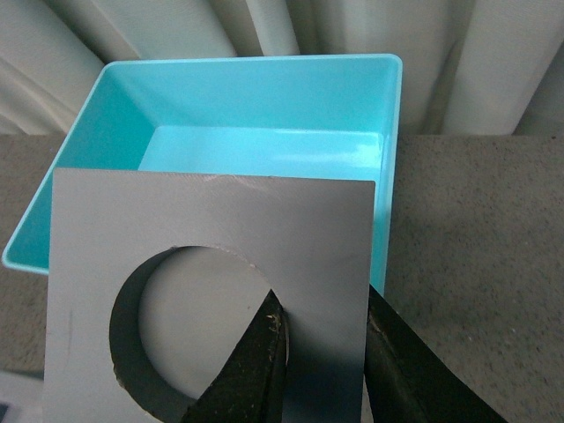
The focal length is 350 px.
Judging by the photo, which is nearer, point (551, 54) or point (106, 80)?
point (551, 54)

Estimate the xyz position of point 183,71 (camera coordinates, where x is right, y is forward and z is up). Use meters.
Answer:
(-0.105, 0.371, 0.153)

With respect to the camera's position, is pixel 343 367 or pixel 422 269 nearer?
pixel 343 367

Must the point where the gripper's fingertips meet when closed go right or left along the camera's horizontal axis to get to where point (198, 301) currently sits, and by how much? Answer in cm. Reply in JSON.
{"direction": "left", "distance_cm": 3.2}

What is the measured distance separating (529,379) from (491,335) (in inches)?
1.51

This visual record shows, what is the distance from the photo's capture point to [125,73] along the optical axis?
0.390 m

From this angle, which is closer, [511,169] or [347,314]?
[347,314]

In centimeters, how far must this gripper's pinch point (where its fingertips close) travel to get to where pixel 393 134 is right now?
20.5

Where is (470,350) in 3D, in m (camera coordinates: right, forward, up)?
(0.154, 0.286, -0.111)

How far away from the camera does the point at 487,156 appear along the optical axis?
1.163 ft

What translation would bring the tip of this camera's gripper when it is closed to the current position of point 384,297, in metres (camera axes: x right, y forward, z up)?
(0.085, 0.218, -0.052)

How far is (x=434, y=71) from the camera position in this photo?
35.7 cm

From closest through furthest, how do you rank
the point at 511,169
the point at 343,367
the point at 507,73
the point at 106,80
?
the point at 343,367 < the point at 507,73 < the point at 511,169 < the point at 106,80

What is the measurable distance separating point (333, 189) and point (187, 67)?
0.336 metres

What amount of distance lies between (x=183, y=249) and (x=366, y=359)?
0.057 metres

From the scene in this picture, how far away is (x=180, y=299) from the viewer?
4.03 inches

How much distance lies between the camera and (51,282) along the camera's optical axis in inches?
3.74

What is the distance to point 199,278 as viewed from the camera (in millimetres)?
101

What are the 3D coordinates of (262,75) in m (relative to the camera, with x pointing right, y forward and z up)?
(-0.021, 0.353, 0.142)

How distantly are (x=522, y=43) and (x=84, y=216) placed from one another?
32.6 centimetres

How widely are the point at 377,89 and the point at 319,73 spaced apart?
5.8 centimetres

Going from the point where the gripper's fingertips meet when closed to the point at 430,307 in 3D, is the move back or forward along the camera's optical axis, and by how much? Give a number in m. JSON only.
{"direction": "forward", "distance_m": 0.206}

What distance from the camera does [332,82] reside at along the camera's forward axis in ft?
1.121

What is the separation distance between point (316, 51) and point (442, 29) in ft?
0.391

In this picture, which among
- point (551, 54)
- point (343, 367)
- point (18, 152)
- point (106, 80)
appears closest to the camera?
point (343, 367)

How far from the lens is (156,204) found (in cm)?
9.1

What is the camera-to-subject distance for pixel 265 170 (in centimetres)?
40.3
